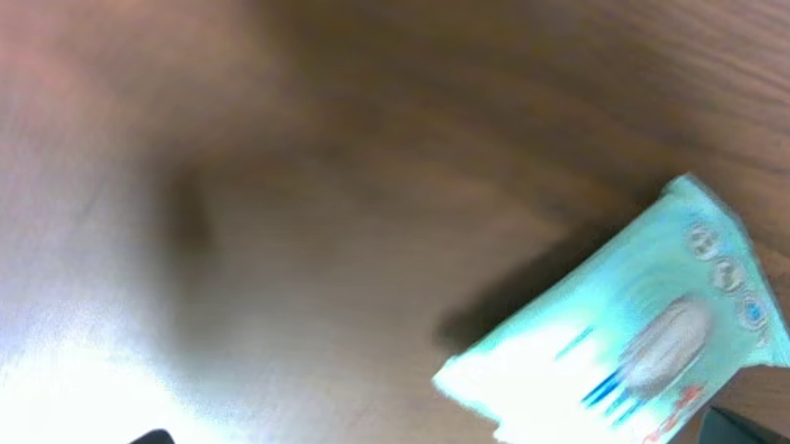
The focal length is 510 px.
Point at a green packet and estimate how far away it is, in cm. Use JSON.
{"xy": [603, 366], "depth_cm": 16.9}
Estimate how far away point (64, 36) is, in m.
0.128
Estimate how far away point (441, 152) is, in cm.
16.7
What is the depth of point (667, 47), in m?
0.195
